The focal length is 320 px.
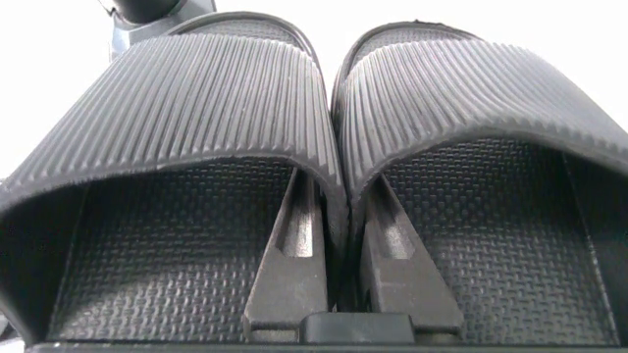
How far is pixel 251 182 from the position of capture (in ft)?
0.363

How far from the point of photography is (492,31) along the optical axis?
0.439 metres

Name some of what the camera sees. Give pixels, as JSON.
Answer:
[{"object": "black slippers", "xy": [324, 148]}]

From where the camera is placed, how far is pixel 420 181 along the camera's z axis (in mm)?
117

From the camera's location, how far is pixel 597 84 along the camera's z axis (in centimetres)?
32.6
